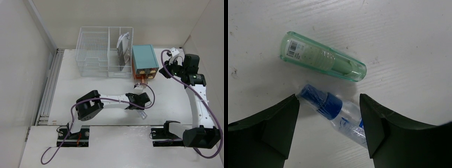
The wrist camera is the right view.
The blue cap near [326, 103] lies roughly 1.0 centimeters from the fingertips.
